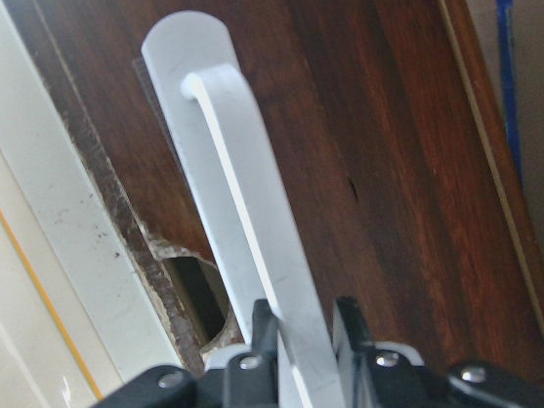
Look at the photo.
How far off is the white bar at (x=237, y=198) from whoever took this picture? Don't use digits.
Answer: Thirteen centimetres.
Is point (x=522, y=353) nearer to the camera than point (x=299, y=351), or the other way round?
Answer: Point (x=299, y=351).
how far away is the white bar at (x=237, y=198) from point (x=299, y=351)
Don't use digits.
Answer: Five centimetres.
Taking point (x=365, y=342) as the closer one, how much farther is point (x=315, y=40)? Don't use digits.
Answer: Ten centimetres.
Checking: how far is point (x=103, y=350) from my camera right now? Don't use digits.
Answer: Twenty-one centimetres.
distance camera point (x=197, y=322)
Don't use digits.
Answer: Twenty-one centimetres.
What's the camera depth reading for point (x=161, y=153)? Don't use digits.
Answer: Twenty centimetres.
